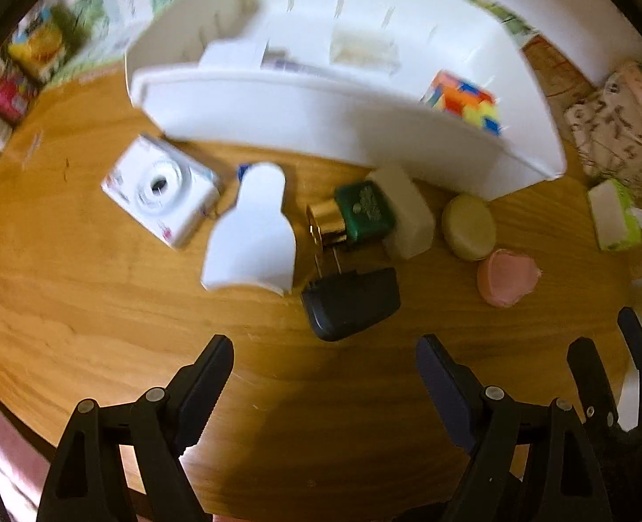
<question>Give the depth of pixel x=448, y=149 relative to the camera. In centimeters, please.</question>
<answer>I'd say 14.2 centimeters.</answer>
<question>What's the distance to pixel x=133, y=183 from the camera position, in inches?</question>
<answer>Somewhere near 5.9 inches.</answer>
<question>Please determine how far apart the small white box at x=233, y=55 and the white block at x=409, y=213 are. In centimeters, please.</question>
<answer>Around 18.4 centimeters.</answer>
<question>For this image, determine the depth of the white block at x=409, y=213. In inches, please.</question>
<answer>I'd say 5.9 inches.</answer>
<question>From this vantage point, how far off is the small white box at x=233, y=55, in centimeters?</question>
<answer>Maybe 16.3 centimeters.</answer>
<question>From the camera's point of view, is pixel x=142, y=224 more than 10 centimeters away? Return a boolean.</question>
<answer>True</answer>
